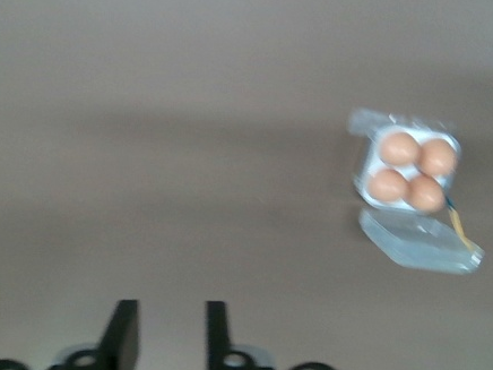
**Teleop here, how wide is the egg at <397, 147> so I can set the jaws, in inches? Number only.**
1.7

